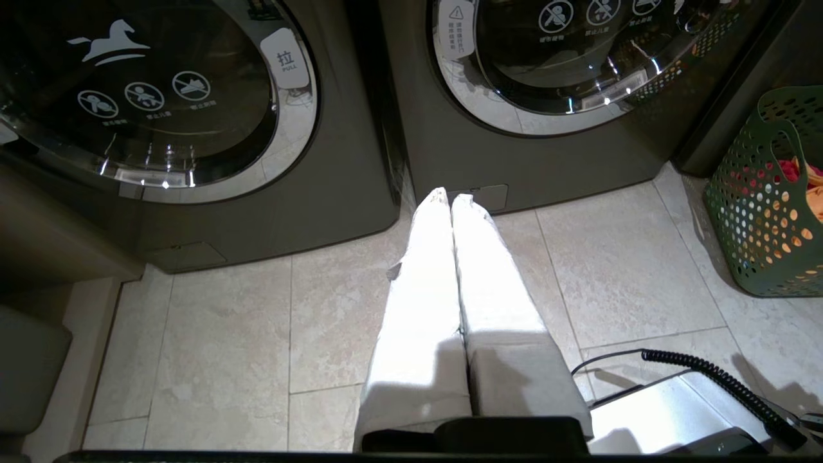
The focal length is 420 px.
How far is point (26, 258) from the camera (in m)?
1.03
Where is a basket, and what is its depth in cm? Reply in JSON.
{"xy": [764, 220], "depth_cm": 88.4}
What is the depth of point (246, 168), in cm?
87.0
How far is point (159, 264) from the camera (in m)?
1.16
